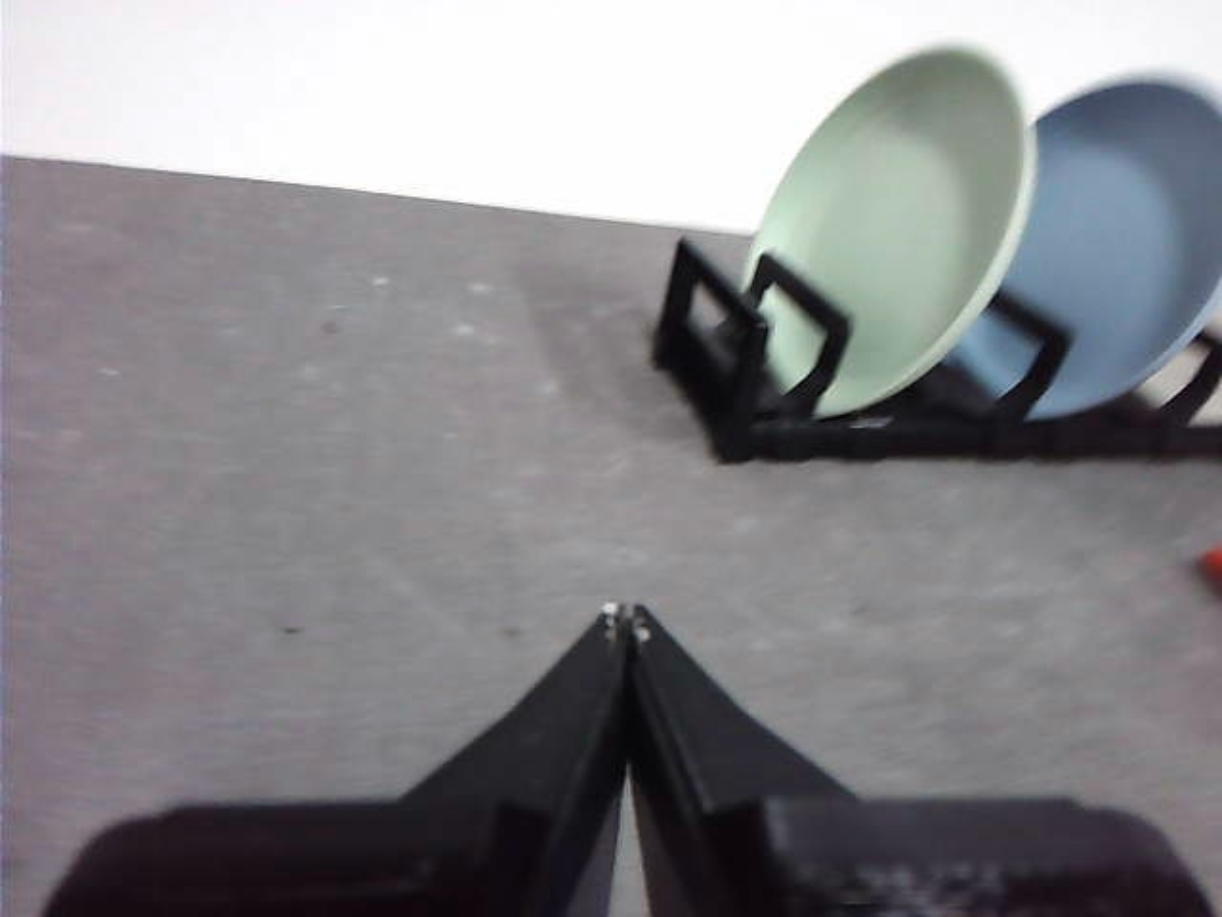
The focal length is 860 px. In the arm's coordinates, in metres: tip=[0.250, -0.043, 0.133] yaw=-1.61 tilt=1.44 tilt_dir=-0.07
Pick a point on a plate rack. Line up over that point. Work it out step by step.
Plate rack: at (736, 373)
Where the gripper would land: below the picture
Error right in the picture ≈ 0.069 m
Error up in the picture ≈ 0.300 m
Picture right, in the arm's axes = (cos(yaw), sin(yaw)) = (cos(-1.61), sin(-1.61)) = (-0.039, -0.999)
Picture up, in the arm's axes = (-sin(yaw), cos(yaw)) = (0.999, -0.039)
Move = error right × picture right + error up × picture up = 0.069 × (-0.039, -0.999) + 0.300 × (0.999, -0.039) = (0.297, -0.081) m
New position = tip + move = (0.250, -0.043) + (0.297, -0.081) = (0.547, -0.124) m
Distance to move = √(0.297² + (-0.081)²) = 0.308 m
Lined up before the move (within 0.02 m)? 0.308 ≥ 0.02, so no
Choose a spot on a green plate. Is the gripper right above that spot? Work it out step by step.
Green plate: at (898, 230)
Where the gripper would land: below the picture
Error right in the picture ≈ 0.150 m
Error up in the picture ≈ 0.369 m
Picture right, in the arm's axes = (cos(yaw), sin(yaw)) = (cos(-1.61), sin(-1.61)) = (-0.039, -0.999)
Picture up, in the arm's axes = (-sin(yaw), cos(yaw)) = (0.999, -0.039)
Move = error right × picture right + error up × picture up = 0.150 × (-0.039, -0.999) + 0.369 × (0.999, -0.039) = (0.363, -0.164) m
New position = tip + move = (0.250, -0.043) + (0.363, -0.164) = (0.613, -0.207) m
Distance to move = √(0.363² + (-0.164)²) = 0.398 m
Lined up (within 0.02 m)? 0.398 ≥ 0.02, so no
